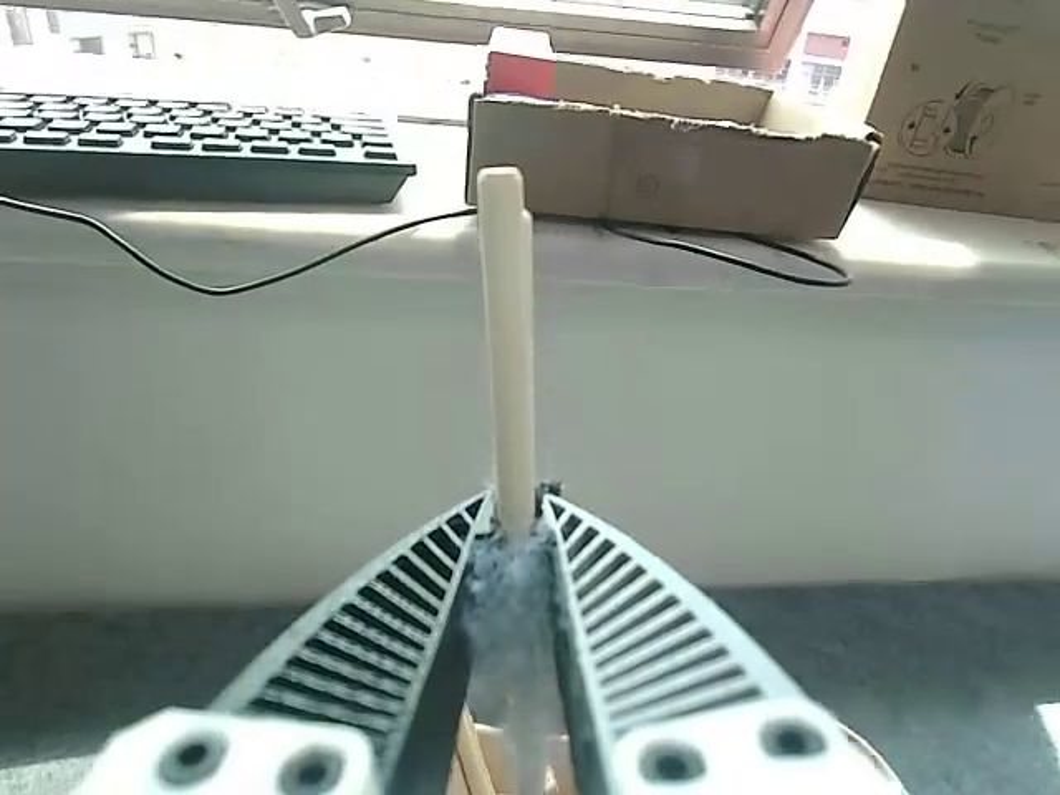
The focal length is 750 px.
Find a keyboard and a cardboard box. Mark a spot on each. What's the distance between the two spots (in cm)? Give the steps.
Keyboard: at (63, 144), depth ≈ 31.9 cm
Cardboard box: at (613, 144), depth ≈ 34.0 cm
Gap in the image plane ≈ 23.7 cm
Depth gap = 34.0 - 31.9 = 2.1 cm
Total distance = sqrt(gap in the image plane^2 + depth gap^2) = sqrt(23.7^2 + 2.1^2) = 23.8 cm
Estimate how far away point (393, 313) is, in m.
0.40
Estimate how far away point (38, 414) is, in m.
0.40
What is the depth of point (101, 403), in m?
0.40
